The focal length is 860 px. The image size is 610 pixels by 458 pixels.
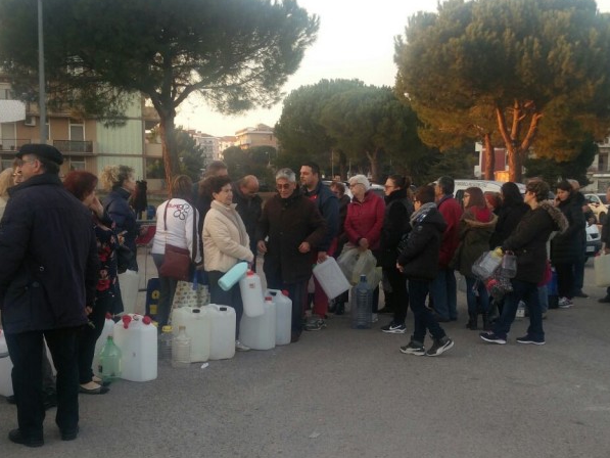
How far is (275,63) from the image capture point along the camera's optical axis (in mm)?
33157

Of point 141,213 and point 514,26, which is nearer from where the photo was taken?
point 141,213

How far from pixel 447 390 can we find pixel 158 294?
3785mm

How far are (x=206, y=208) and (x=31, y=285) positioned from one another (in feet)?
13.8

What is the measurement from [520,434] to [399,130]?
55944mm

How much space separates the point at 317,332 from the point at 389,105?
5244 centimetres

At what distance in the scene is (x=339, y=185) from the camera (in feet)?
41.6

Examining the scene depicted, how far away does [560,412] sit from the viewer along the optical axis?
626cm

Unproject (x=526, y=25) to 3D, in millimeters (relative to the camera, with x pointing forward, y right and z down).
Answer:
(35412, 9160, -8400)

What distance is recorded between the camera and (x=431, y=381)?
7306mm

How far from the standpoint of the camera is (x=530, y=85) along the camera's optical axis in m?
35.2

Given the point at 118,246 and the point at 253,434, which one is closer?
the point at 253,434

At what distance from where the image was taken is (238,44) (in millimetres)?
32091

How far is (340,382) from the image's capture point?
24.0 feet

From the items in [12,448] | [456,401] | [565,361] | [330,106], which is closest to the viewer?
[12,448]

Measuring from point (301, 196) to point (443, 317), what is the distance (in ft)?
8.95

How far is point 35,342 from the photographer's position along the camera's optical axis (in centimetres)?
539

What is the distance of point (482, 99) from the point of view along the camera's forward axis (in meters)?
37.2

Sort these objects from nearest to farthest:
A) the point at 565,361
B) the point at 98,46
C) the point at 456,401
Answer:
the point at 456,401
the point at 565,361
the point at 98,46

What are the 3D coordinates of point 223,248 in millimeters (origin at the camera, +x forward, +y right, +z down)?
(8435, -794, 198)

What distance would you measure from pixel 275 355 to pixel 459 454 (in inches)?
138

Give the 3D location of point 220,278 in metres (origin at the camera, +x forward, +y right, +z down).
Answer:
(8.56, -0.84, 0.50)

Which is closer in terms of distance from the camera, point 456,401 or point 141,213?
point 456,401
